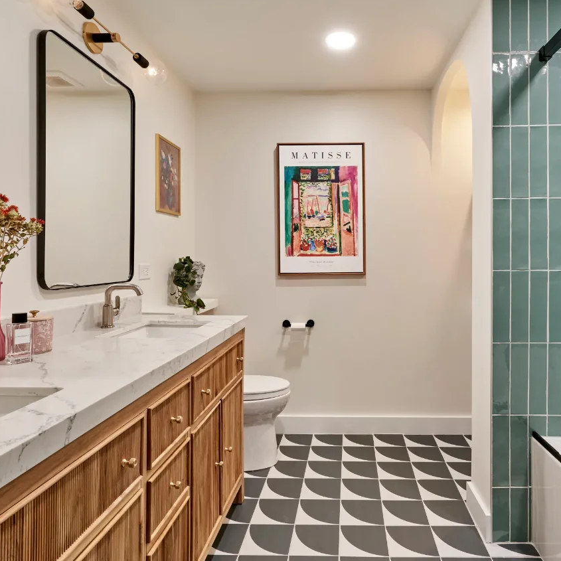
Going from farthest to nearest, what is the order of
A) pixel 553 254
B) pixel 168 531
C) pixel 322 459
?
pixel 322 459, pixel 553 254, pixel 168 531

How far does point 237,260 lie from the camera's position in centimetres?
356

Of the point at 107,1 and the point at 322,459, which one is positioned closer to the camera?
the point at 107,1

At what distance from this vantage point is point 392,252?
348 centimetres

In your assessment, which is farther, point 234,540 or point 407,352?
point 407,352

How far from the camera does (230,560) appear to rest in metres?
2.00

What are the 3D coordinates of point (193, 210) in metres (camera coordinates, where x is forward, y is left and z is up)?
(3.56, 0.59, 0.48)

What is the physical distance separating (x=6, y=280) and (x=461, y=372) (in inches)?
111

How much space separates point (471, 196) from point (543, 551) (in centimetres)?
220

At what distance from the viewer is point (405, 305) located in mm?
3485

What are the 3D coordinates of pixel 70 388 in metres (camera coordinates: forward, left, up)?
(1.10, 0.44, -0.23)

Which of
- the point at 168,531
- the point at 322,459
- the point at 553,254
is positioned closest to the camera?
the point at 168,531

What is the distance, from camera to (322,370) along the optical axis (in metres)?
3.54

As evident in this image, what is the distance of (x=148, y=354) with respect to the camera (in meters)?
1.51

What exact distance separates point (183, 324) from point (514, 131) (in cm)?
162

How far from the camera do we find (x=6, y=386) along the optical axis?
3.74 ft

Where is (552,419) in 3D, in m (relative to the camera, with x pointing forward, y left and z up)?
(2.11, -1.13, -0.58)

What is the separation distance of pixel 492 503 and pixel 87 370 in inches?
68.6

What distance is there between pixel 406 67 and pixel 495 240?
1448 mm

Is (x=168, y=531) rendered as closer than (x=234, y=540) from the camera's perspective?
Yes

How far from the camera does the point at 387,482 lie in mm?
2701

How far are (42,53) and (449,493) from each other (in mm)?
2593

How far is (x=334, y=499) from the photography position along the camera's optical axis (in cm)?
252
